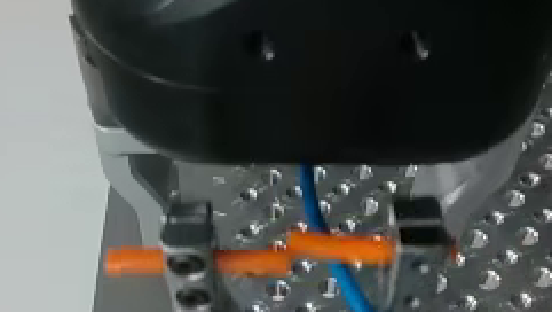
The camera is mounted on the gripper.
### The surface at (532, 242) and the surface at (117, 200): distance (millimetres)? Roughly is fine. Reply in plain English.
Somewhere around 174 mm.

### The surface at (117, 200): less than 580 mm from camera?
yes

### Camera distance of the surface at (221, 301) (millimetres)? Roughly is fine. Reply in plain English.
It's roughly 87 mm from the lens.

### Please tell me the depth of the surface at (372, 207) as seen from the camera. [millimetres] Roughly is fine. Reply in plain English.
Its depth is about 295 mm.

